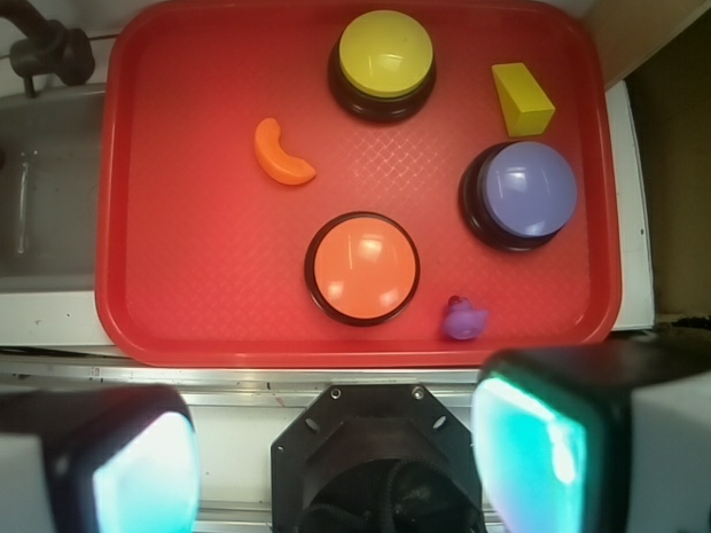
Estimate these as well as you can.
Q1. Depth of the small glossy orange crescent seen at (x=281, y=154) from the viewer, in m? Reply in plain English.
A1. The camera is separated from the small glossy orange crescent seen at (x=281, y=154) by 0.301 m.

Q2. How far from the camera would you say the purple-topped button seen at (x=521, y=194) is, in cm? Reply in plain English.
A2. The purple-topped button seen at (x=521, y=194) appears at a camera distance of 28.6 cm.

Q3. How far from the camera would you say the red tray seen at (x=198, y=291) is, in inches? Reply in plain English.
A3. From where the picture was taken, the red tray seen at (x=198, y=291) is about 11.8 in away.

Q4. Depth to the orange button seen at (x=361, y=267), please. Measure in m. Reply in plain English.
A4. The orange button seen at (x=361, y=267) appears at a camera distance of 0.274 m.

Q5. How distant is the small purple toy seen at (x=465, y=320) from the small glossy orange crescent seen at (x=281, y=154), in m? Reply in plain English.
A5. The distance of the small glossy orange crescent seen at (x=281, y=154) from the small purple toy seen at (x=465, y=320) is about 0.194 m.

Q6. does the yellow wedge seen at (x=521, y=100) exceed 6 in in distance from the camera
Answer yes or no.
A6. Yes.

